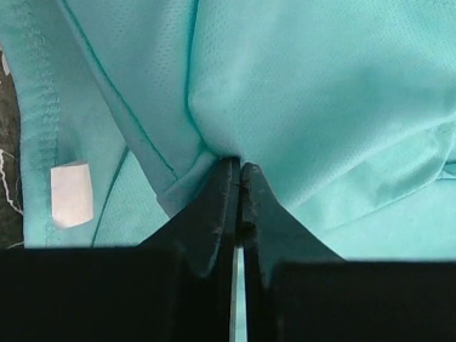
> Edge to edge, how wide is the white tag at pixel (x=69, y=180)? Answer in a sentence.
The width of the white tag at pixel (x=69, y=180) is 14 millimeters.
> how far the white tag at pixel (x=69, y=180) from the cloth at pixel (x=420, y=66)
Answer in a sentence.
The distance from the white tag at pixel (x=69, y=180) to the cloth at pixel (x=420, y=66) is 146 millimeters.
